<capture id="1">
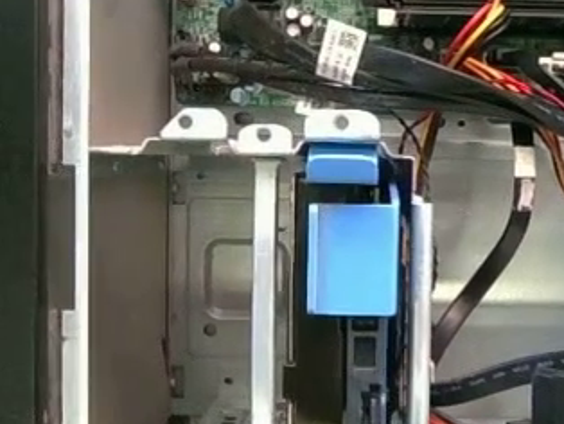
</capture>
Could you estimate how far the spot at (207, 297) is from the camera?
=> 32.8 centimeters
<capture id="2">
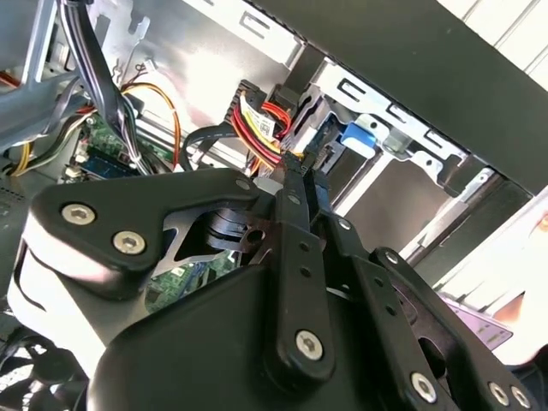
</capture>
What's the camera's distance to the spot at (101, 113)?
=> 20.9 centimeters
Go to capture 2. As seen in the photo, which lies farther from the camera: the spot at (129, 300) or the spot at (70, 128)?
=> the spot at (70, 128)
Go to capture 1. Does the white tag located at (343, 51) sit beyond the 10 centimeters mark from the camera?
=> yes
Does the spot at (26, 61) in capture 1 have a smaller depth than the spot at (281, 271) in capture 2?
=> no
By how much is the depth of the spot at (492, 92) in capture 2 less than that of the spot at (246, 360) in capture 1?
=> 19.0 centimeters
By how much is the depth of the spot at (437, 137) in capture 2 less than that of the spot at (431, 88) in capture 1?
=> 8.0 centimeters
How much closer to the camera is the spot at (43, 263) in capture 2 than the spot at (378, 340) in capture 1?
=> 10.2 centimeters
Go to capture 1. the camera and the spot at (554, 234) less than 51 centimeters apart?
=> yes
